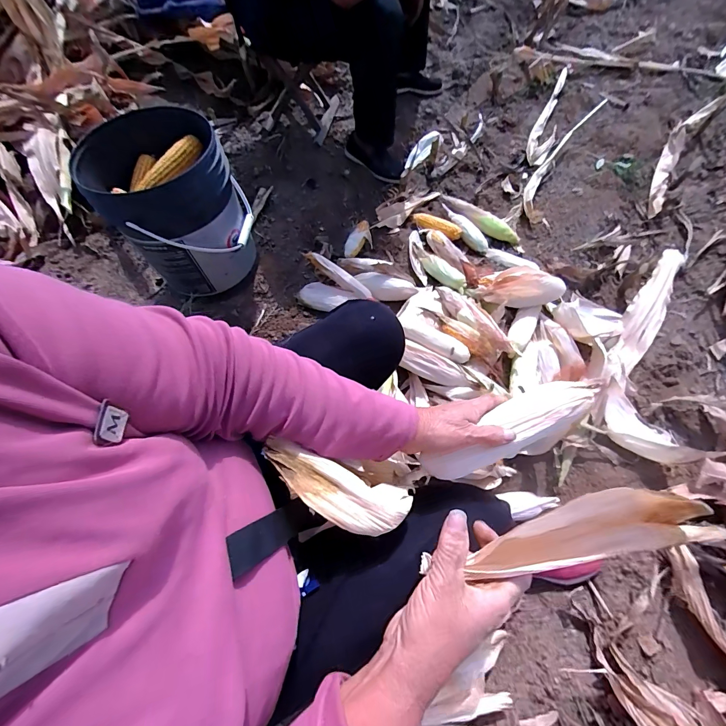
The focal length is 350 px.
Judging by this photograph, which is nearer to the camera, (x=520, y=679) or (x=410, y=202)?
(x=520, y=679)

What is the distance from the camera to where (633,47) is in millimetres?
1588

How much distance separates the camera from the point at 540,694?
66.5 centimetres

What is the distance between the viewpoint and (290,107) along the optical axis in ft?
4.556

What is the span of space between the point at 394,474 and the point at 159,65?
1.848 metres

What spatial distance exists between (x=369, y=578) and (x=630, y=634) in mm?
685

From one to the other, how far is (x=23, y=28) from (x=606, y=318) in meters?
2.024

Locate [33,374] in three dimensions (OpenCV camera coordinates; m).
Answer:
(-0.156, 0.005, 0.168)

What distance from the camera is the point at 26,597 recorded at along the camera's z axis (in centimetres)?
14.5

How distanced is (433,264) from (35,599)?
1.022 m

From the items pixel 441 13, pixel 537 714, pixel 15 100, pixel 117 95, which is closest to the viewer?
pixel 537 714

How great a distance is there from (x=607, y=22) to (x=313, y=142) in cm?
164.7

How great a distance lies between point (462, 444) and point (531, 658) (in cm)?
62.4

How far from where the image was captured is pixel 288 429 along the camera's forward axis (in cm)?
34.7

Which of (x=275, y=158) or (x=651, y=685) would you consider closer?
(x=651, y=685)

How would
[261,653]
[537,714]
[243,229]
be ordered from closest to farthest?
[261,653] < [537,714] < [243,229]

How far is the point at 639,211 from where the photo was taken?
3.989 ft

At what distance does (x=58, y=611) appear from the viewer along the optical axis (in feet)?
0.499

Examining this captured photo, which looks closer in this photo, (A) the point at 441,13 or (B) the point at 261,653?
(B) the point at 261,653

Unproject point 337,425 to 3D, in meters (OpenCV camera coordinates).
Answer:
(-0.025, 0.063, 0.357)

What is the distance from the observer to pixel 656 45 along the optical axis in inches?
62.91

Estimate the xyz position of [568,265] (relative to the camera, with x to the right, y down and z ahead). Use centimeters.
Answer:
(61.6, -29.4, 106.1)

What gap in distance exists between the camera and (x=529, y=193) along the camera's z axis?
1169 mm
